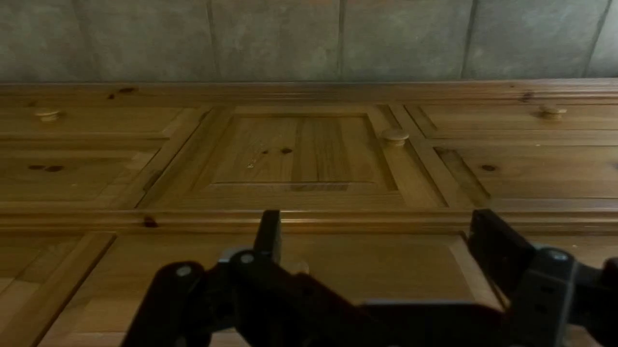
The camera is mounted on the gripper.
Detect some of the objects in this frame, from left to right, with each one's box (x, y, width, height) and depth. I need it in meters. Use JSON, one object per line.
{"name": "wooden cabinet", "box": [0, 234, 113, 113], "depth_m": 0.333}
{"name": "wooden cabinet", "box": [0, 107, 195, 33], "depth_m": 0.670}
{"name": "wooden cabinet", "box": [40, 233, 458, 114], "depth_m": 0.340}
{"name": "wooden cabinet", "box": [140, 106, 305, 105], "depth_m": 0.553}
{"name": "wooden cabinet", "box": [406, 101, 212, 39], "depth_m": 0.678}
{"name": "wooden cabinet", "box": [436, 145, 182, 64], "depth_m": 0.490}

